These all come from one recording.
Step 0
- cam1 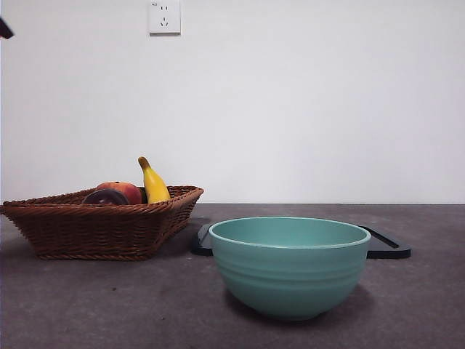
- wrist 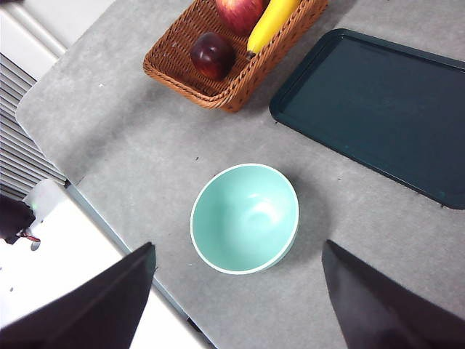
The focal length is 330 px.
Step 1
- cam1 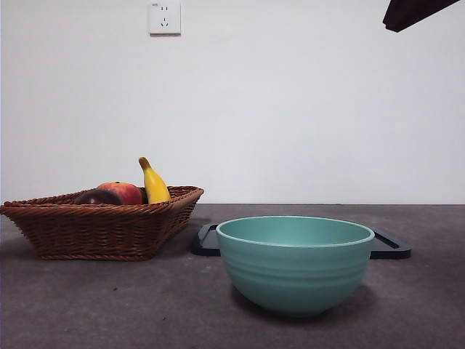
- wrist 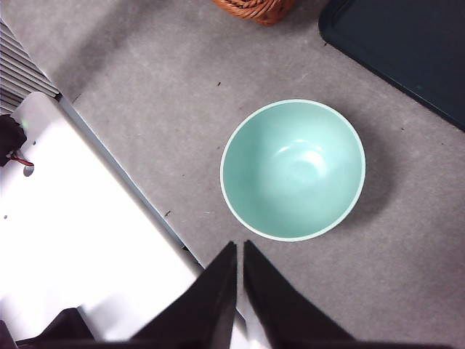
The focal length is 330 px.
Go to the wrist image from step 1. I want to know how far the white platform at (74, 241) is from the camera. The white platform at (74, 241) sits about 39.2 centimeters away.
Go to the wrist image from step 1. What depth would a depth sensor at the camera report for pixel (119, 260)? About 36.4 centimeters.
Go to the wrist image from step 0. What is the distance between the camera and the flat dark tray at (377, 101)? About 39.7 centimeters from the camera.
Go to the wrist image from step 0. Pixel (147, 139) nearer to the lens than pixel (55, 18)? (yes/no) Yes
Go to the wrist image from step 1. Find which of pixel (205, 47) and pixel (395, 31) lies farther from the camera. Farther: pixel (205, 47)
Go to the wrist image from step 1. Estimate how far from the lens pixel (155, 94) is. About 40.7 centimeters from the camera.
